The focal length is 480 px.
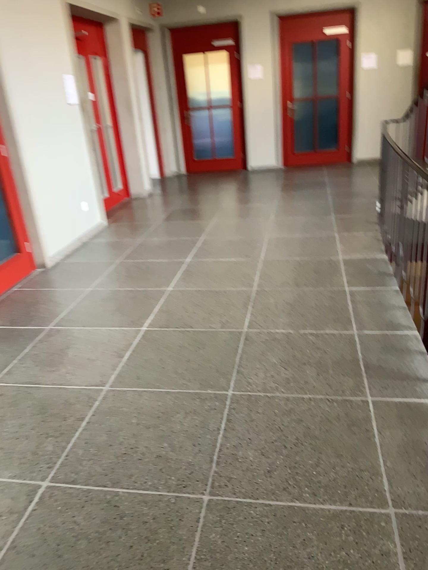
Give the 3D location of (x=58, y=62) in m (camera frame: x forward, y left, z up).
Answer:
(4.79, 1.58, 2.22)

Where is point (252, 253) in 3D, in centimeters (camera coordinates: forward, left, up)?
(442, -34, 27)

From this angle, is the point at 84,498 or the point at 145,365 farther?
the point at 145,365

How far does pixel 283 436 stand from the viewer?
7.02 feet

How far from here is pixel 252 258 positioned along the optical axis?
432 cm

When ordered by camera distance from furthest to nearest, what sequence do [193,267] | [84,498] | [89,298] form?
[193,267], [89,298], [84,498]

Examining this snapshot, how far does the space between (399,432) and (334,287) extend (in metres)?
1.60

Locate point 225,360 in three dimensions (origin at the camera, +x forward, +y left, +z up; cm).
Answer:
(277, -6, -45)

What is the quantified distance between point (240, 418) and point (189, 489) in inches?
18.7

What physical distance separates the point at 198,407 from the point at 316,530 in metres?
0.86

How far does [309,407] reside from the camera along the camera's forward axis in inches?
91.0

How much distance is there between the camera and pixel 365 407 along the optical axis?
2.28 meters

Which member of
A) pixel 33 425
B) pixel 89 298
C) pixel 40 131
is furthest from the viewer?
pixel 40 131

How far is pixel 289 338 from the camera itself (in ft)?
9.61

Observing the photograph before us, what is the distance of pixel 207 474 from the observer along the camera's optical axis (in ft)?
6.46

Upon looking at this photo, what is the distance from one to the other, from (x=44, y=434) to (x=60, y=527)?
58 centimetres

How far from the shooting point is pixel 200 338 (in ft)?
9.93

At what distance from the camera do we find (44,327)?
132 inches

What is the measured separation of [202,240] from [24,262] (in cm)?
172

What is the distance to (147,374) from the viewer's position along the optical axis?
8.85 feet

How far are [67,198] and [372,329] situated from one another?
3.44m

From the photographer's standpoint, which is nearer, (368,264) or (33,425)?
(33,425)

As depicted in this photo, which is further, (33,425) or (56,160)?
(56,160)
